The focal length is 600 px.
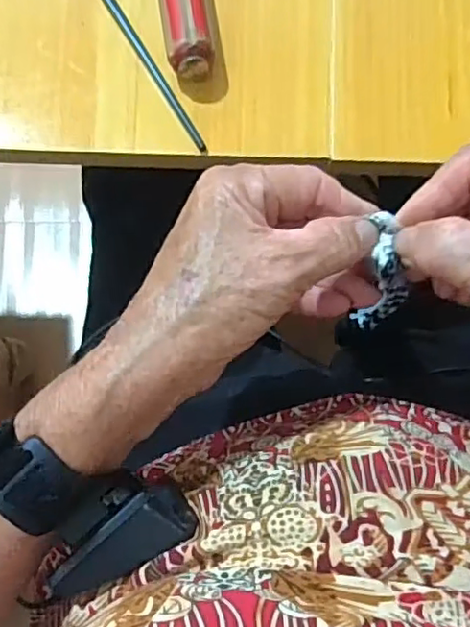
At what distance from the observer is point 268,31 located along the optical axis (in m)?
0.36

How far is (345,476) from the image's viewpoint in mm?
252

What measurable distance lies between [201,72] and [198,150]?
1.52 inches

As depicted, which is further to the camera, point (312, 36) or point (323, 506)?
point (312, 36)

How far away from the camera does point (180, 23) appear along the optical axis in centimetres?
33.6

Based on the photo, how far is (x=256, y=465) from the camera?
10.61 inches

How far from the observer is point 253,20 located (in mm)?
367

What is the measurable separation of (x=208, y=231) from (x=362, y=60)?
175 millimetres

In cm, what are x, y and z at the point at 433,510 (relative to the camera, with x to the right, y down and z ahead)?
(8.1, 8.1, 24.1)

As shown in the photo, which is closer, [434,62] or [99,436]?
[99,436]

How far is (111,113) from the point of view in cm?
35.1

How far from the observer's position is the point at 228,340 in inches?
9.22

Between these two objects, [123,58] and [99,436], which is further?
[123,58]

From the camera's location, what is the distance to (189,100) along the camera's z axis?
351mm

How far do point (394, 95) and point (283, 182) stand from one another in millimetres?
126

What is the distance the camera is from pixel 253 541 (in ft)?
0.78

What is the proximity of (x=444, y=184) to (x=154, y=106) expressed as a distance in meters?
0.17

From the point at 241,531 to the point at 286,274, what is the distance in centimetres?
10.5

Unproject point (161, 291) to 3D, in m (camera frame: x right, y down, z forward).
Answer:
(-0.029, -0.007, 0.236)

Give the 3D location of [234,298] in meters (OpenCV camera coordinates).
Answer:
(-0.001, -0.004, 0.231)

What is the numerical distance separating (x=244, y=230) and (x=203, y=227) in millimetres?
16
